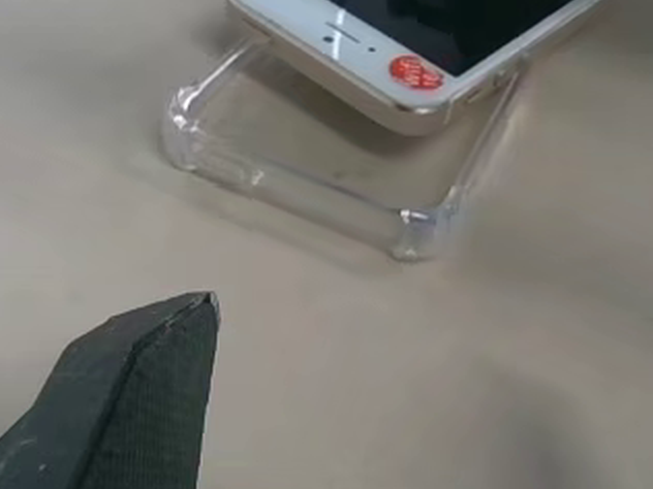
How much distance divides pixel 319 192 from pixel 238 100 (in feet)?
0.10

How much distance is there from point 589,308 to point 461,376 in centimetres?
2.9

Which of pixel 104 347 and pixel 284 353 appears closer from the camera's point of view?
pixel 104 347

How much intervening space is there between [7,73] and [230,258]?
0.06 m

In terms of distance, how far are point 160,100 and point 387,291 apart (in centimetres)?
6.0

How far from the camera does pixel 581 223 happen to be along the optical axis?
0.15 meters

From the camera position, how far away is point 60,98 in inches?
6.10

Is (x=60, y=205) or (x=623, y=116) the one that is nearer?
(x=60, y=205)

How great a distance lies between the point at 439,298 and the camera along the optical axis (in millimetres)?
134

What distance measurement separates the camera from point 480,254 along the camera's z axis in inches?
5.63

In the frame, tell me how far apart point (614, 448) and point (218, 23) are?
119 millimetres

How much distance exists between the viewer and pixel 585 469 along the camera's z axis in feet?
0.37

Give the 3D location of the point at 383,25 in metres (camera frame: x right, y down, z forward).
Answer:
(0.012, -0.045, 0.169)

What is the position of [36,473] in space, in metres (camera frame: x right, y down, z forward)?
(-0.022, 0.018, 0.063)

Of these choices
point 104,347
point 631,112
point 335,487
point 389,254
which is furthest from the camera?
point 631,112

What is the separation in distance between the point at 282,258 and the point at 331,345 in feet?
0.06

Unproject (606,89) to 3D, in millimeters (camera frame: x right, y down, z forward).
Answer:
(64, -36, 185)

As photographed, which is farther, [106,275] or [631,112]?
[631,112]

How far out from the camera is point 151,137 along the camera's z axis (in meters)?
0.15

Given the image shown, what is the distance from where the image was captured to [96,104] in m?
0.15

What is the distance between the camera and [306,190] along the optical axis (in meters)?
0.14

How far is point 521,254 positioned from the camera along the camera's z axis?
14.4 centimetres

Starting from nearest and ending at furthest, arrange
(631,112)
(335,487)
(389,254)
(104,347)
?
(104,347), (335,487), (389,254), (631,112)
